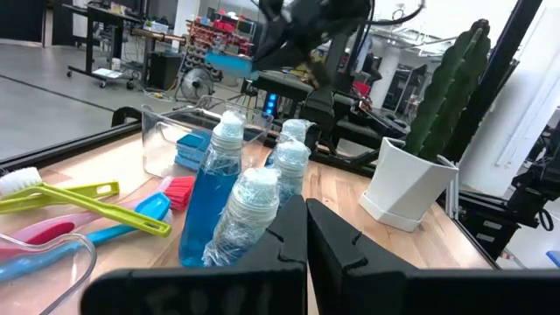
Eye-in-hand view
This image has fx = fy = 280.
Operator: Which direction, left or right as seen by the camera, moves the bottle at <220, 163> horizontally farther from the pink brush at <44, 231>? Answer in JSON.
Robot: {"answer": "right"}
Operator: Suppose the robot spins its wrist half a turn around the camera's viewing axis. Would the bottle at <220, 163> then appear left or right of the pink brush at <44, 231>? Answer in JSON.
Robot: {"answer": "left"}
